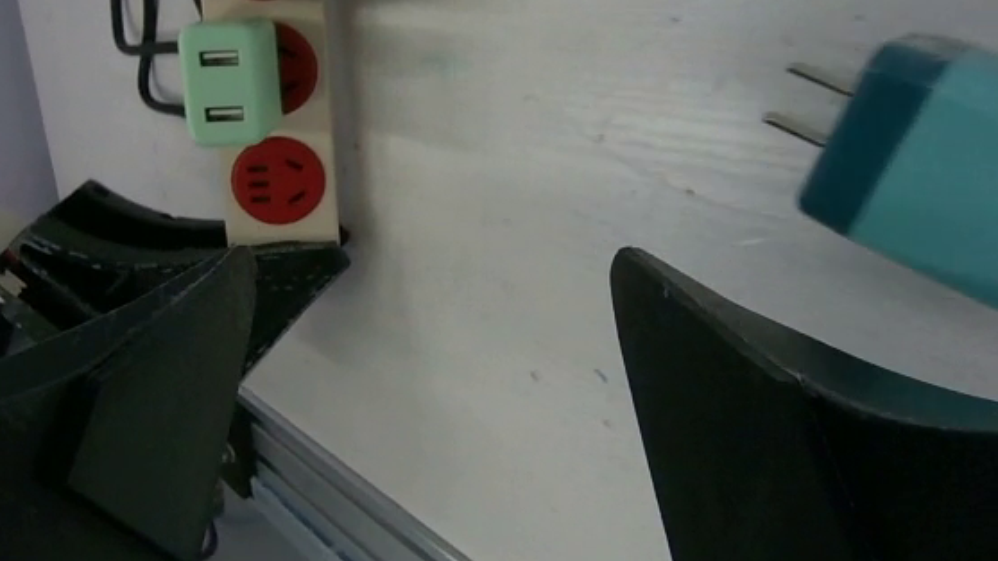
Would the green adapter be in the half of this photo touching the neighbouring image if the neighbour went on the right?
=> no
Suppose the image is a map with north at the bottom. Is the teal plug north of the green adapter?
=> yes
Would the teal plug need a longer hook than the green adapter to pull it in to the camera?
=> no
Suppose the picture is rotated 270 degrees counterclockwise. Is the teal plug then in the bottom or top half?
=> bottom
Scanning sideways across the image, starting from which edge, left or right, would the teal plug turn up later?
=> left
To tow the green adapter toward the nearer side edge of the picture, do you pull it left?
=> yes
